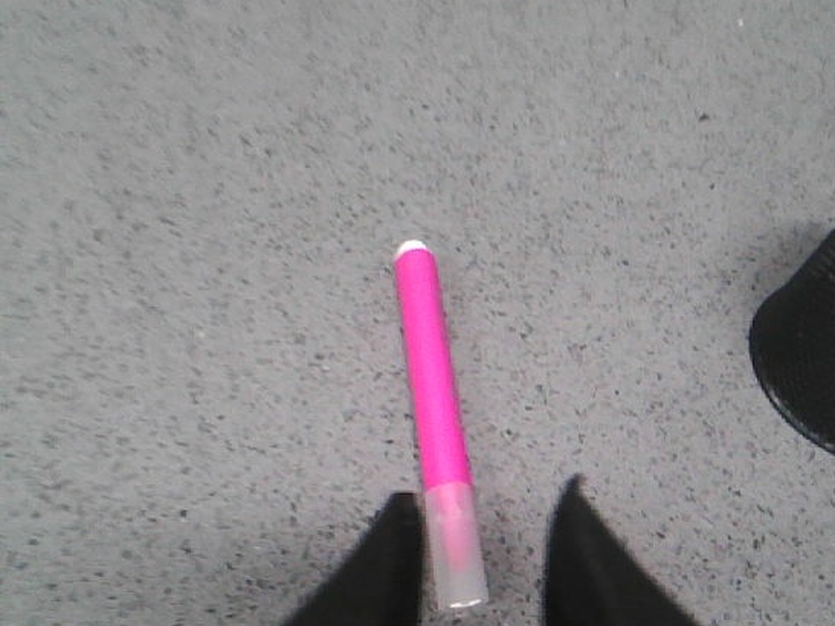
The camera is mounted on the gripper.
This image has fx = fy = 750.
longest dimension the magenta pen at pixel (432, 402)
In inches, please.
Estimated 5.2 inches.
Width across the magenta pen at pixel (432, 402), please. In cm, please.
Approximately 1.5 centimetres.
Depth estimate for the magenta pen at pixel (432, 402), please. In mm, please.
Depth: 251 millimetres.
